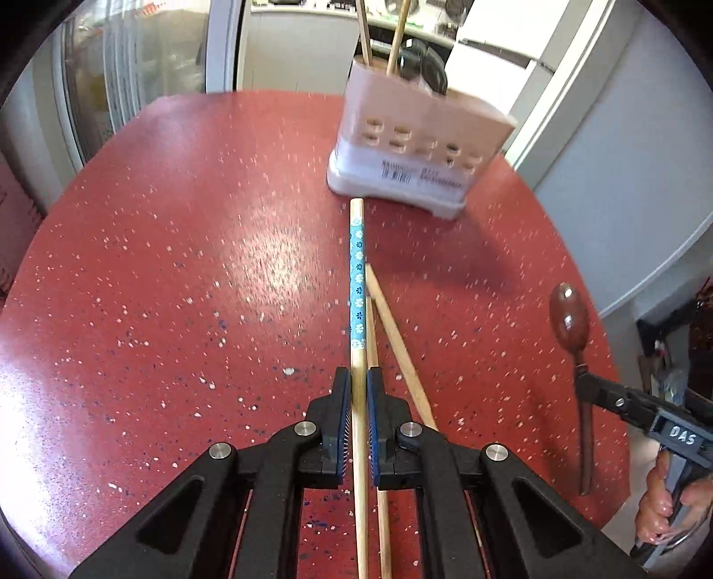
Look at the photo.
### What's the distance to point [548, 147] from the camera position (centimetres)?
Somewhere near 37.7 cm.

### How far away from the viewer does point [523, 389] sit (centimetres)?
I'd estimate 20.6 cm.

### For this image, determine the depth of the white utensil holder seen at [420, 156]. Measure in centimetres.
Maybe 20.1 cm.

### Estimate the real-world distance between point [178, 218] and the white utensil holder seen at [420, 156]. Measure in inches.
Straight line: 8.8 in.

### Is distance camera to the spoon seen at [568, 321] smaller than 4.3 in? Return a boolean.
False

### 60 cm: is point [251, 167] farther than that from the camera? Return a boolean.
False

